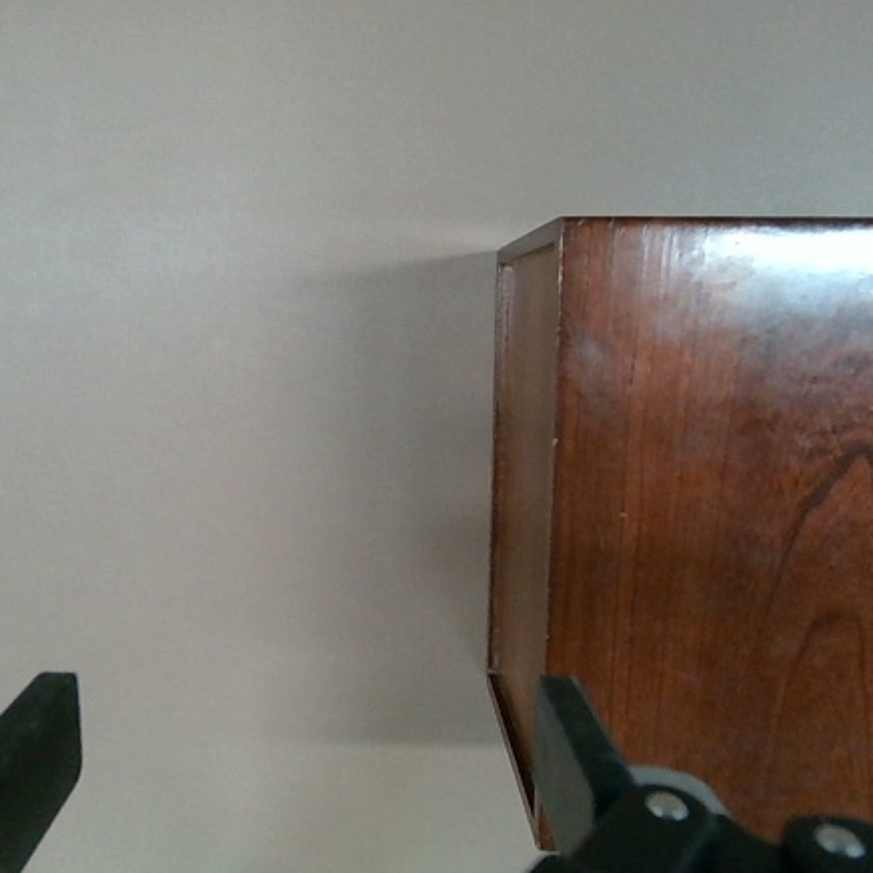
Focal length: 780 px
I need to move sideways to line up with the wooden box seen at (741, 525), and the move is 211 mm to the right.
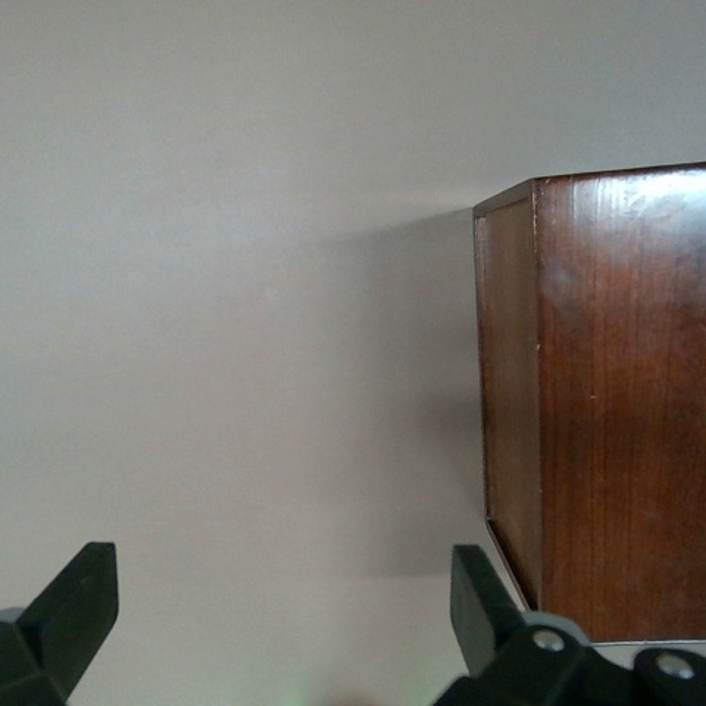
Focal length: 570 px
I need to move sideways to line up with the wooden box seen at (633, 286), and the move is 220 mm to the right.
